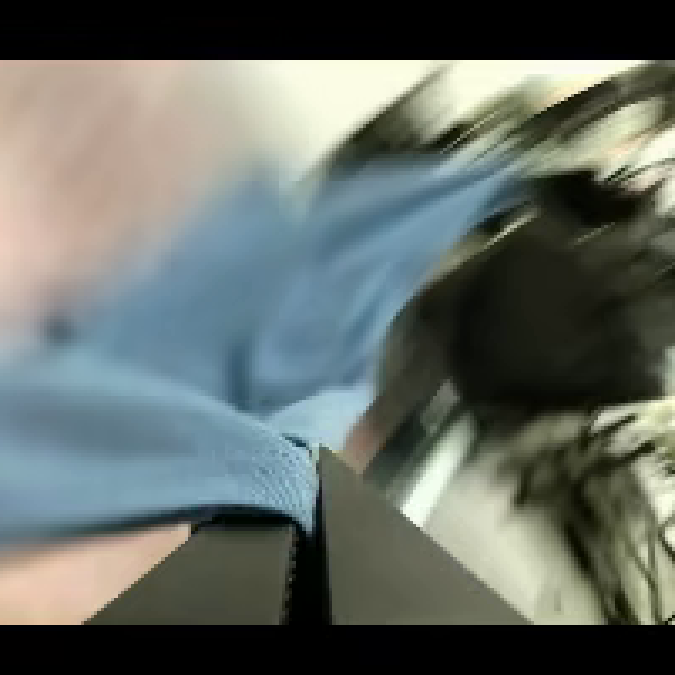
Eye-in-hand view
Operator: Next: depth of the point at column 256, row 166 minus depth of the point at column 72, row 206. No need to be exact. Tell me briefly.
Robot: The point at column 256, row 166 is 0.4 m farther back.
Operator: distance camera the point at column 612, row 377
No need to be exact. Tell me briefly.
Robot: The depth is 1.7 m.
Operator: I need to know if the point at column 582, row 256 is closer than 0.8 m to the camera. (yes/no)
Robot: no
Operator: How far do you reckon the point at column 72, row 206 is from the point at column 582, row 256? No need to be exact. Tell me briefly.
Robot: I get 1.2 m.
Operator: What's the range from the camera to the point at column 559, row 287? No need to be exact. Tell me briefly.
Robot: It's about 1.7 m away.
